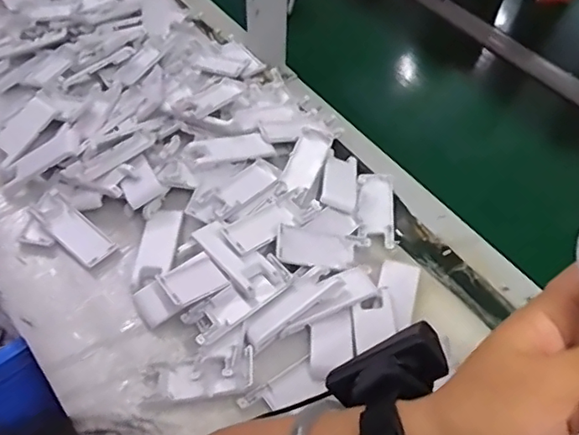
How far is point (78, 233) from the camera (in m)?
0.573
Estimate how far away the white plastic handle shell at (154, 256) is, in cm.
57.2
